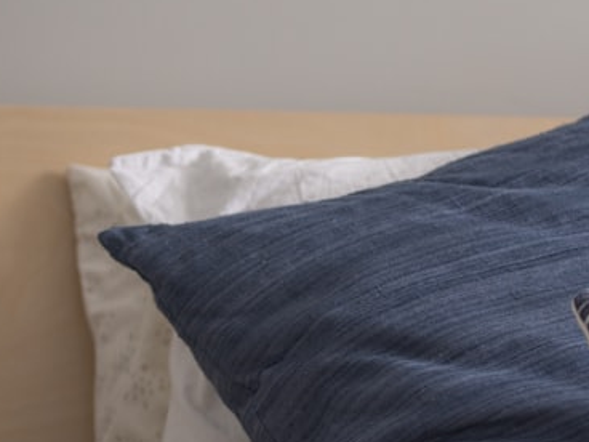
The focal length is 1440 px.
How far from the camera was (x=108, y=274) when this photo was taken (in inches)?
64.6

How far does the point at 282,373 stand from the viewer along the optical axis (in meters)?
1.21

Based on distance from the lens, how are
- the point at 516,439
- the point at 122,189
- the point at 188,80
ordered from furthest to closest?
the point at 188,80, the point at 122,189, the point at 516,439

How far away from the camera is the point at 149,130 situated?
1751 mm

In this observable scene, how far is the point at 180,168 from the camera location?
1617 mm

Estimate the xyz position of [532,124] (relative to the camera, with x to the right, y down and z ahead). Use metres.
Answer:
(0.30, -0.12, 1.86)

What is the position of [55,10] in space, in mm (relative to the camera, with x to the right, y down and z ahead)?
(-316, -278, 1888)

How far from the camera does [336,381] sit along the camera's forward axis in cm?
117

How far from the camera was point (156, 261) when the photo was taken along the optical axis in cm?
131

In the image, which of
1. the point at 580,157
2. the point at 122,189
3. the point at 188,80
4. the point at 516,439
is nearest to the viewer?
the point at 516,439

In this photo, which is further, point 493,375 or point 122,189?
point 122,189

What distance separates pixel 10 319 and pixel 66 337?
2.7 inches

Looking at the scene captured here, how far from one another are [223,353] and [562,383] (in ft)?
0.97

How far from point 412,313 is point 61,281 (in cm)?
62

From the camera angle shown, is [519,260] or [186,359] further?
[186,359]

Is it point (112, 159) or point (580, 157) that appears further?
point (112, 159)

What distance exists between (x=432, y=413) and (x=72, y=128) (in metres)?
0.77

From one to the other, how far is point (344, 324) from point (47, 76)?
2.70ft

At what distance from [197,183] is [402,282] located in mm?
438

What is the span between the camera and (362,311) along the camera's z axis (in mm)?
1198

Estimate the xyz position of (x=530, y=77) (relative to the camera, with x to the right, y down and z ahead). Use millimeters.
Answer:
(323, -197, 1999)

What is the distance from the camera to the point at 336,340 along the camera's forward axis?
46.9 inches

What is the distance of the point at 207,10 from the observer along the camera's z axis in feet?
6.31
